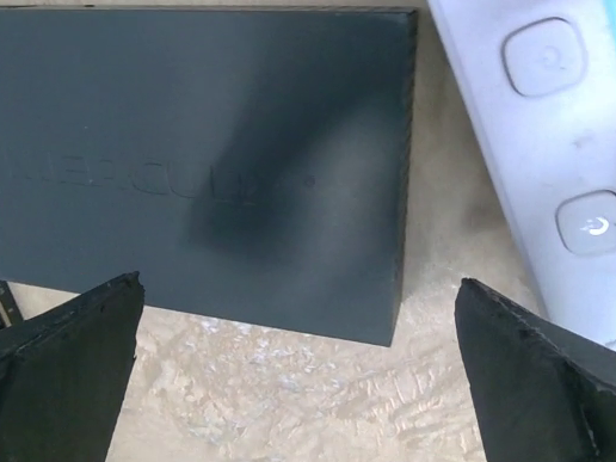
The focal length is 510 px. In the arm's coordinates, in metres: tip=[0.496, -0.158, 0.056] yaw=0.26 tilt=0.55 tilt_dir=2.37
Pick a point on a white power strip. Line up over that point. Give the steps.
White power strip: pixel (562, 139)
Spot straight below the gripper: (310, 270)
Gap right in the image: about 0.063 m
Gap up in the image: about 0.047 m
Image right, in the arm's axes = (cos(yaw), sin(yaw)) = (cos(0.26), sin(0.26)) = (0.966, 0.257)
Image up, in the arm's axes = (-sin(yaw), cos(yaw)) = (-0.257, 0.966)
Move = gap right * image right + gap up * image up = 0.063 * (0.966, 0.257) + 0.047 * (-0.257, 0.966) = (0.049, 0.062) m
New position = tip + move = (0.496, -0.158) + (0.049, 0.062) = (0.545, -0.096) m
Length of the move = sqrt(0.049^2 + 0.062^2) = 0.079 m
Already lined up (within 0.02 m)? 0.079 >= 0.02, so no
